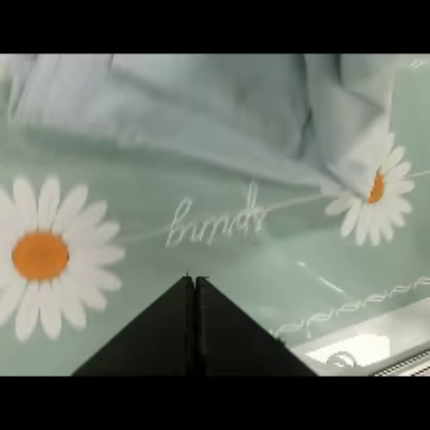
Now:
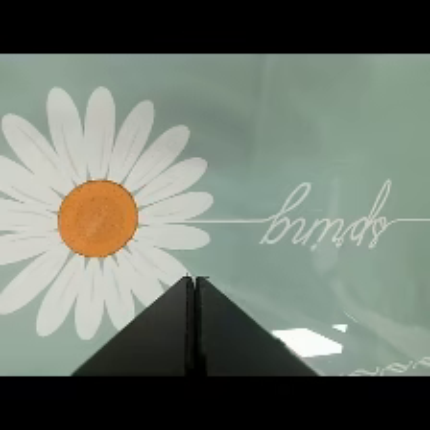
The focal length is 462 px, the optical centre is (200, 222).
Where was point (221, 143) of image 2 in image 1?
[114, 186]
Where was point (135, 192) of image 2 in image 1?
[61, 234]
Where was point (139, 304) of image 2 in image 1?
[86, 307]
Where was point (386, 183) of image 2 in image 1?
[252, 184]
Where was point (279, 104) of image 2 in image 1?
[148, 151]
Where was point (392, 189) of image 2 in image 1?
[258, 187]
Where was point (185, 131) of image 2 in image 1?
[86, 186]
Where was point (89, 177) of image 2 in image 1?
[28, 230]
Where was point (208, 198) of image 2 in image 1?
[115, 225]
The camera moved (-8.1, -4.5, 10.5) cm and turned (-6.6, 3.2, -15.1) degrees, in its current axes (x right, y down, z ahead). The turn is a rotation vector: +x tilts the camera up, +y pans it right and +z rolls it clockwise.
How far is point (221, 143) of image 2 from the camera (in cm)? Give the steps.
Match in image 1: (114, 186)
Lens distortion: small
Without the rotation = (114, 186) rotated by (6.6, -3.2, 15.1) degrees = (105, 106)
Shift in x = 105 - 221 = -116 px
Pixels from centre = 105 - 200 = -95 px
Depth = (focal length * move right - pixels from centre * move ahead) / shift = (462 * (-8.1) - (-95) * 10.5) / (-116) = (-3742.2 - (-997.5)) / (-116) = -2744.7 / (-116) = 23.7 cm
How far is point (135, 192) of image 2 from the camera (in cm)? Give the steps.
Match in image 1: (61, 234)
Lens distortion: small
Without the rotation = (61, 234) rotated by (6.6, -3.2, 15.1) degrees = (40, 140)
Shift in x = 40 - 135 = -95 px
Pixels from centre = 40 - 200 = -160 px
Depth = (focal length * move right - pixels from centre * move ahead) / shift = (462 * (-8.1) - (-160) * 10.5) / (-95) = (-3742.2 - (-1680)) / (-95) = -2062.2 / (-95) = 21.7 cm
